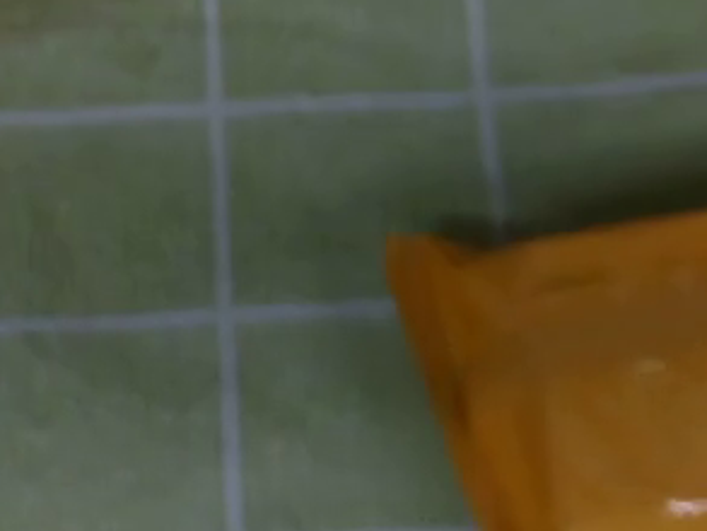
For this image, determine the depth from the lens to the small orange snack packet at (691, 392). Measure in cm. About 21.5 cm from the camera.
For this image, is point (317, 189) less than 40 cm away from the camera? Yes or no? yes
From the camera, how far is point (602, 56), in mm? Around 269 mm.
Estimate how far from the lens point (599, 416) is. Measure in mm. Point (599, 416) sits about 214 mm away.
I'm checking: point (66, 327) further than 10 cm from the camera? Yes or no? yes
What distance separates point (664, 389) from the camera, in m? Roughly 0.216 m.
